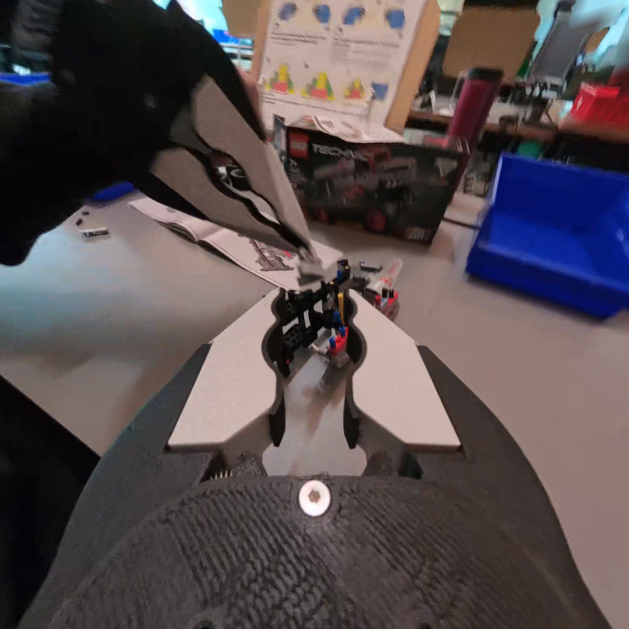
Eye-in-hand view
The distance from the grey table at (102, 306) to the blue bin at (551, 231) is 75.8 cm.
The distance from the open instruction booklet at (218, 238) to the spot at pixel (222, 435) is 39.1 cm.
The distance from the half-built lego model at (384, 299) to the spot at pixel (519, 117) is 172.8 cm.
